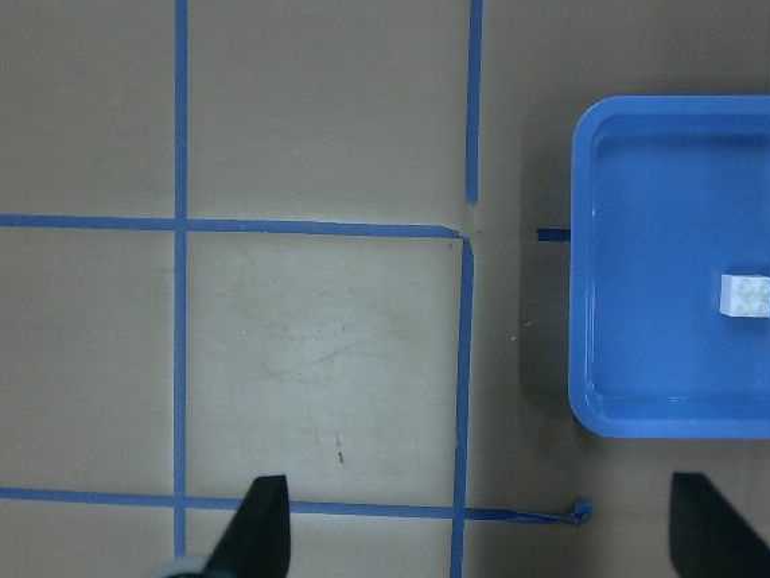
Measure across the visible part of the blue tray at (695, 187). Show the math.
Physical span ≈ 26.2 cm
Opposite edges: (715, 97), (715, 437)
Apparent span = 437 − 97 = 340 px
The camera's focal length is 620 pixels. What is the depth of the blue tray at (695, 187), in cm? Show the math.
Depth = focal length × physical span ÷ apparent span = 620 × 26.2 ÷ 340 = 47.8 cm
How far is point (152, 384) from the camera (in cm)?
53.2
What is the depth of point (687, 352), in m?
0.51
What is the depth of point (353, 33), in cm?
50.7
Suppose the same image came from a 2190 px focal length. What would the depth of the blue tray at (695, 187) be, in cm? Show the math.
Depth = focal length × physical span ÷ apparent span = 2190 × 26.2 ÷ 340 = 168.8 cm
